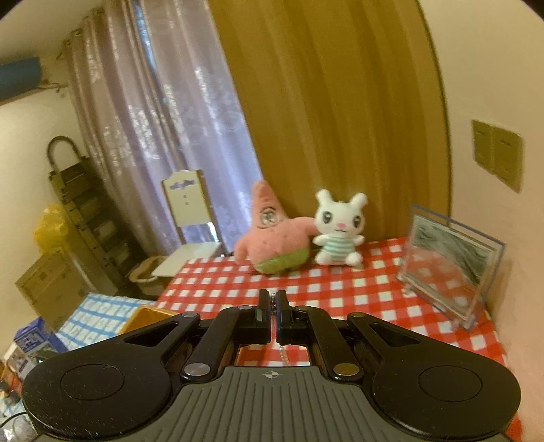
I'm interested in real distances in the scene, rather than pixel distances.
Can you measure the spot at pixel (x=282, y=252) to the spot at pixel (x=238, y=164)?
110.9 centimetres

Please give distance of the spot at pixel (x=327, y=353) from the spot at pixel (x=221, y=130).
162.4 centimetres

distance from camera to the spot at pixel (x=221, y=130)?
149.6 centimetres

Determine whether the spot at pixel (x=327, y=353) or the spot at pixel (x=282, y=252) is closer to the camera.
the spot at pixel (x=327, y=353)

Is it the case that the spot at pixel (x=238, y=164) is closer to the camera than the spot at pixel (x=270, y=191)?
nope

What is the distance between the camera and the spot at pixel (x=297, y=232)?
64.5 centimetres

Camera distance of the spot at pixel (x=115, y=305)?
125.1 centimetres

